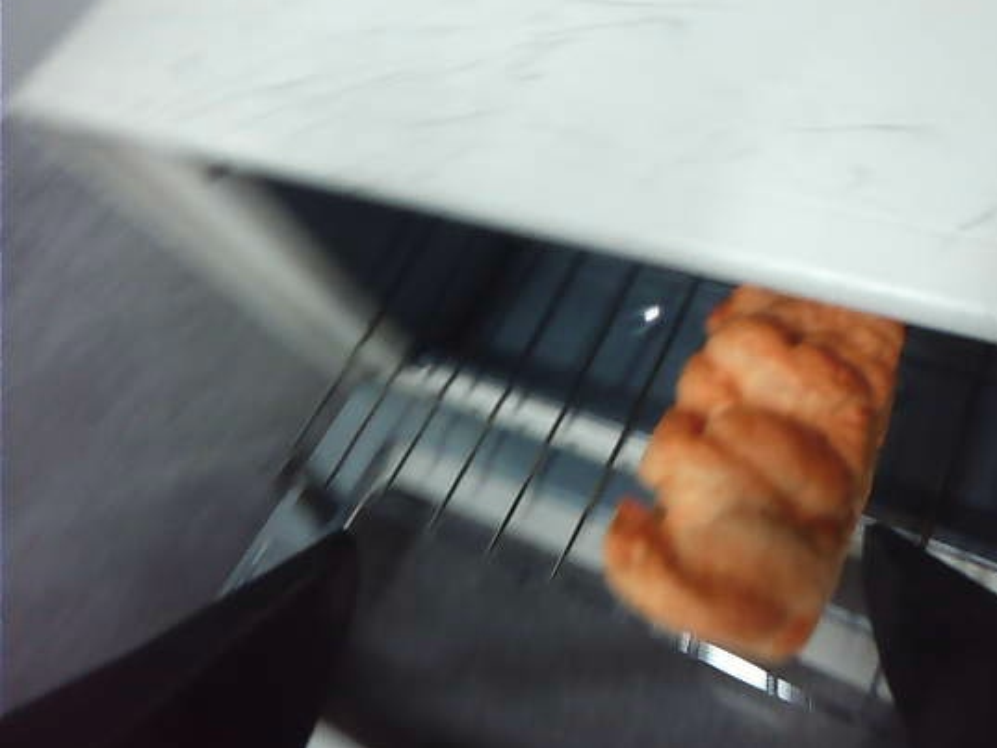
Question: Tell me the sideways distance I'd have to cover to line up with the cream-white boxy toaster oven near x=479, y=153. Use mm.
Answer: Left: 25 mm

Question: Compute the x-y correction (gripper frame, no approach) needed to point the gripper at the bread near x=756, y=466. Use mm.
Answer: Right: 34 mm, down: 24 mm

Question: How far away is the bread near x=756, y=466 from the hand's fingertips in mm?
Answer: Roughly 82 mm

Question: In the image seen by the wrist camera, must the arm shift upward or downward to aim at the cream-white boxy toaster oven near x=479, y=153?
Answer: Up

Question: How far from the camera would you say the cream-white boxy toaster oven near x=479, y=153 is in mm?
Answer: Roughly 159 mm

